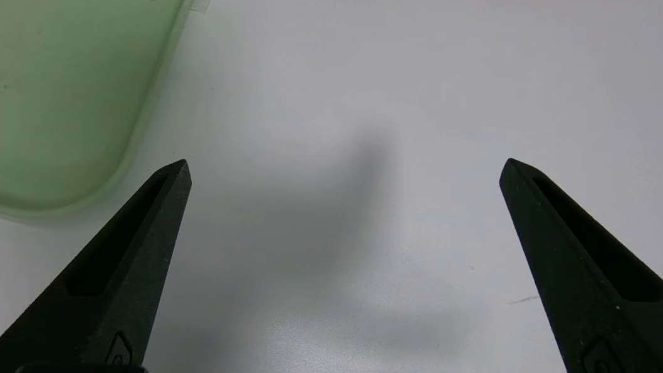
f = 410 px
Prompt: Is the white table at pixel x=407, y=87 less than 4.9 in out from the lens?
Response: nope

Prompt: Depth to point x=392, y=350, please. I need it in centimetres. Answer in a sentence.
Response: Point x=392, y=350 has a depth from the camera of 18.5 cm.

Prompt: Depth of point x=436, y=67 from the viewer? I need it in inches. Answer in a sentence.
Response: The range from the camera to point x=436, y=67 is 8.5 in.

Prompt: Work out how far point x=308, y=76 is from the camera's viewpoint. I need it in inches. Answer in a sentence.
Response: The distance from the camera to point x=308, y=76 is 7.8 in.

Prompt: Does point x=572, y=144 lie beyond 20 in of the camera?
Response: nope

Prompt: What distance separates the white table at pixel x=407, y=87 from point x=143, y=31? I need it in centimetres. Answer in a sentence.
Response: The straight-line distance between the white table at pixel x=407, y=87 and point x=143, y=31 is 12.8 cm.

